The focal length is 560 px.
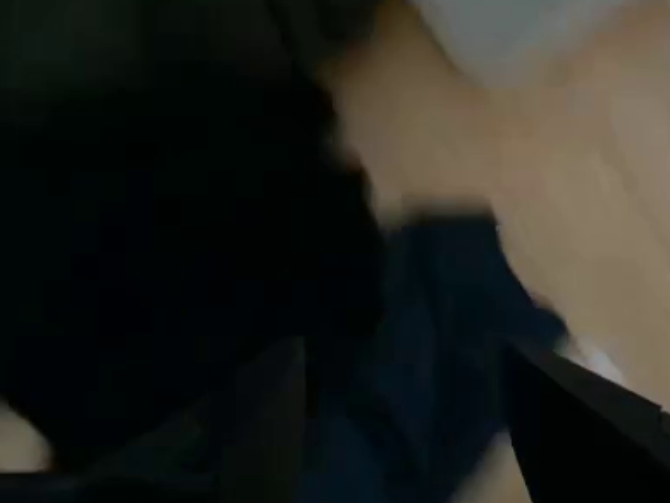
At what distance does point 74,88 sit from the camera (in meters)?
0.27

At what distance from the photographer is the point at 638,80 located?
1.156 feet

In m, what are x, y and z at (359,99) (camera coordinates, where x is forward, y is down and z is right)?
(0.353, -0.095, 0.016)

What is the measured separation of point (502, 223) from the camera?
0.35m

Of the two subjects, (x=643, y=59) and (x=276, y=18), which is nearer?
(x=276, y=18)

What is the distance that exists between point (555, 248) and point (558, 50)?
4.96 inches

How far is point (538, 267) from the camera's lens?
350 millimetres

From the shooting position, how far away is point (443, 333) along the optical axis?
0.33 m

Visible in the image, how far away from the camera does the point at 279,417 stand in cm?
7.9

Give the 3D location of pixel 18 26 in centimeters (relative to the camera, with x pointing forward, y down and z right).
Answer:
(26.2, -10.3, -14.5)

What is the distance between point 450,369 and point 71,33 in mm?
262

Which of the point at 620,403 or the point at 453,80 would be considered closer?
the point at 620,403

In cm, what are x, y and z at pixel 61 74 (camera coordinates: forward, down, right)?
(26.8, -8.3, -12.8)

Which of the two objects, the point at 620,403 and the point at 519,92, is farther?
the point at 519,92

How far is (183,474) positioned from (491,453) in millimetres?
323

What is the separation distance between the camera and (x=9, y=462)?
34.9cm

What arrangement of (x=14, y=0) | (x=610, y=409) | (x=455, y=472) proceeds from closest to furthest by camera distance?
1. (x=610, y=409)
2. (x=14, y=0)
3. (x=455, y=472)

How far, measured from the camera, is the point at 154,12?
26.5 centimetres

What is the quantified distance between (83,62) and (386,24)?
0.598 feet

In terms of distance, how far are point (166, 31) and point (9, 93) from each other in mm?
81

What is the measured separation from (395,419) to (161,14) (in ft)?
0.79

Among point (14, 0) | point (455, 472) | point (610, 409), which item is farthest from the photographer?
point (455, 472)

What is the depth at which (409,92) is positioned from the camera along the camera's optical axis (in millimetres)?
353
